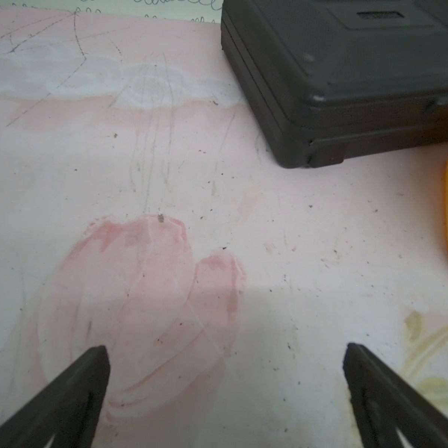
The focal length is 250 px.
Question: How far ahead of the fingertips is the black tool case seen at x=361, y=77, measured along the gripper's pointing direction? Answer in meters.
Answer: 0.118 m

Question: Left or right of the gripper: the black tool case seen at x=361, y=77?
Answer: right

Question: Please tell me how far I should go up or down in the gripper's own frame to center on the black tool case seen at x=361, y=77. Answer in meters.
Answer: up 0.091 m

